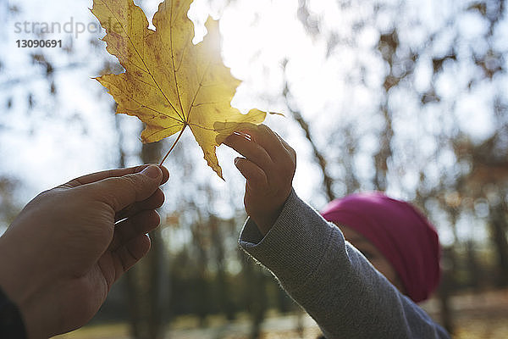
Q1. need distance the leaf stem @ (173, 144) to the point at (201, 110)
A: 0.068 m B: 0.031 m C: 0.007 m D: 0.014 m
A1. B

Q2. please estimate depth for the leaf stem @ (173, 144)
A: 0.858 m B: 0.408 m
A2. B

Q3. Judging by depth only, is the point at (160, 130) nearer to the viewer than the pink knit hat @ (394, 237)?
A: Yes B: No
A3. A

